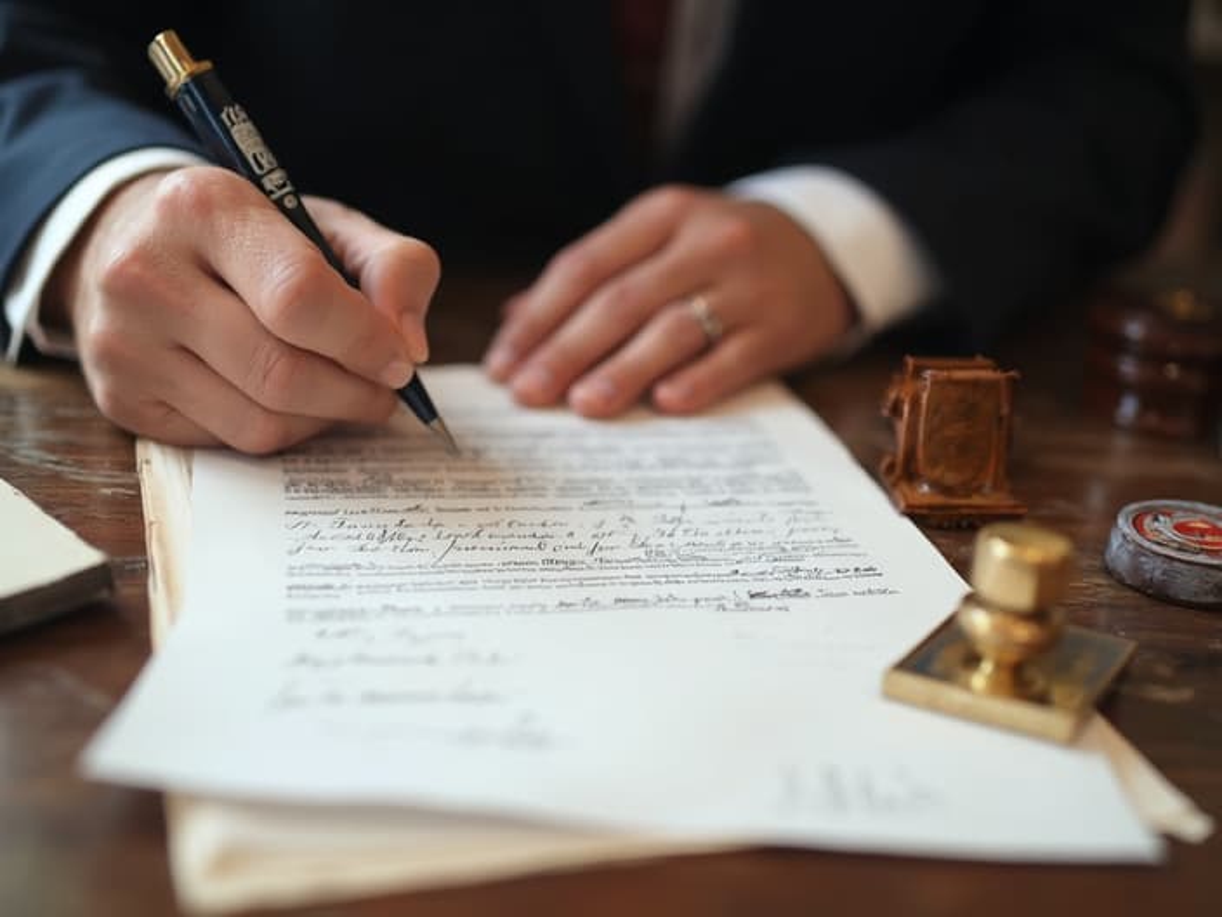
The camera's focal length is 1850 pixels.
ok so the white document at x=591, y=638 and the black and gold pen at x=257, y=169, which one is further away from the camera in this shot
Use a full sentence. -> Comparing how far the white document at x=591, y=638 and the black and gold pen at x=257, y=169 are from the camera, the farther is the black and gold pen.
Measure the black and gold pen at x=257, y=169 to the white document at x=591, y=638, straight line. Use a full sentence. -> The black and gold pen at x=257, y=169 and the white document at x=591, y=638 are 164 millimetres apart.
